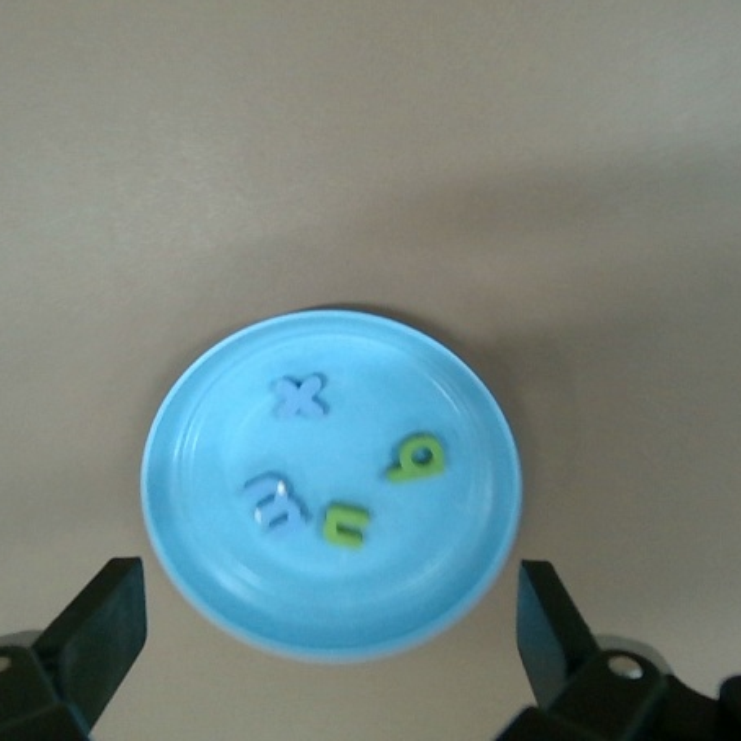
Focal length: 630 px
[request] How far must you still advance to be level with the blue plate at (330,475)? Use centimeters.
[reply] 19.0 cm from the fingertips.
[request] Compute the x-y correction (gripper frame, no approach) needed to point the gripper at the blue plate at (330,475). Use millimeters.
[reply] The gripper should go 13 mm left and 21 mm down.
